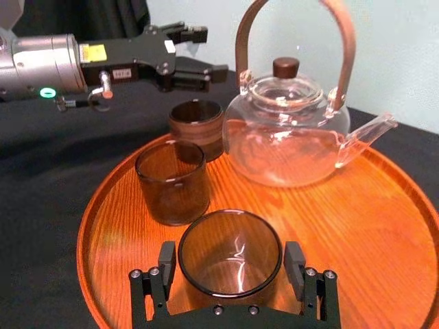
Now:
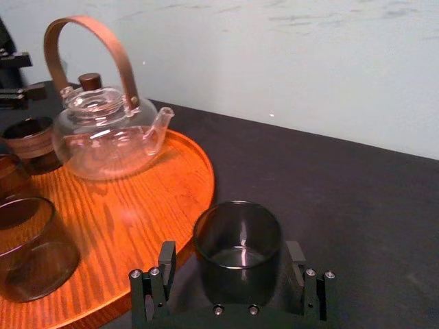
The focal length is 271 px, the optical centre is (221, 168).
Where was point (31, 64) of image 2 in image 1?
[205, 41]
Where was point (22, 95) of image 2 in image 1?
[209, 77]
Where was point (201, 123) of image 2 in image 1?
hidden
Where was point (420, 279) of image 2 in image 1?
out of view
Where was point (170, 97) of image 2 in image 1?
hidden
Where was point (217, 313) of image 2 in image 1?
on the gripper
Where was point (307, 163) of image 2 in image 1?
out of view
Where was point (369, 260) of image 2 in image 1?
out of view
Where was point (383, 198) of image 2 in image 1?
out of view
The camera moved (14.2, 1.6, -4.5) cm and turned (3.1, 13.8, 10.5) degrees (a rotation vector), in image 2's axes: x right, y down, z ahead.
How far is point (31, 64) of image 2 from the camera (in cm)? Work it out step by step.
In image 1: (205, 41)
Lens distortion: small
With the camera's turn undone = (205, 41) rotated by (-3.1, -13.8, -10.5) degrees = (116, 63)
Parallax in x = 116 - 31 = 85 px
Pixels from centre = 116 - 221 = -105 px
Depth = (focal length · move right - pixels from centre · move ahead) / parallax = (271 · 14.2 - (-105) · (-4.5)) / 85 = (3848.2 - 472.5) / 85 = 3375.7 / 85 = 39.7 cm
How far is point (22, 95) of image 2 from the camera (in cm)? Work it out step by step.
In image 1: (209, 77)
Lens distortion: small
With the camera's turn undone = (209, 77) rotated by (-3.1, -13.8, -10.5) degrees = (127, 99)
Parallax in x = 127 - 22 = 105 px
Pixels from centre = 127 - 221 = -94 px
Depth = (focal length · move right - pixels from centre · move ahead) / parallax = (271 · 14.2 - (-94) · (-4.5)) / 105 = (3848.2 - 423) / 105 = 3425.2 / 105 = 32.6 cm
